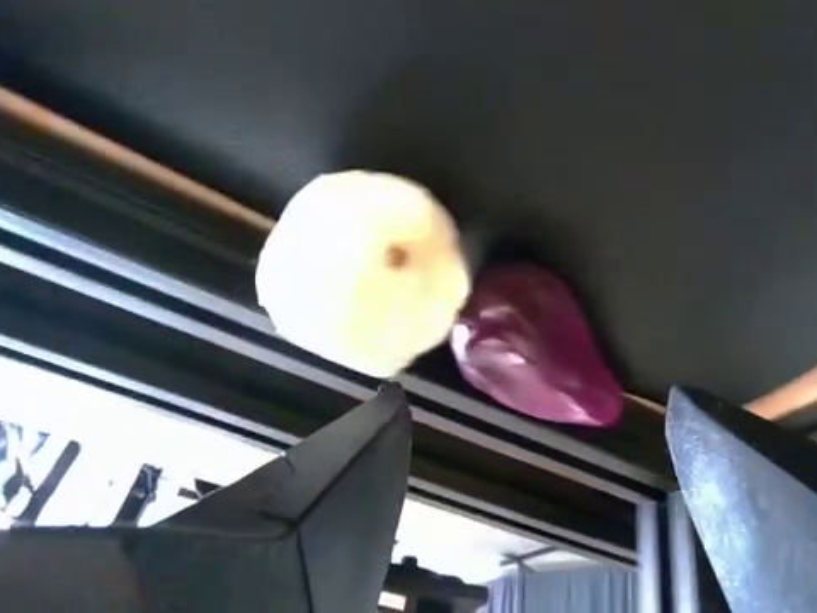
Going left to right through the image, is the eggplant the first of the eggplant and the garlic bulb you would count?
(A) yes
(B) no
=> (B) no
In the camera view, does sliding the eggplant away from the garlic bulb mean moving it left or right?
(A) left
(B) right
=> (B) right
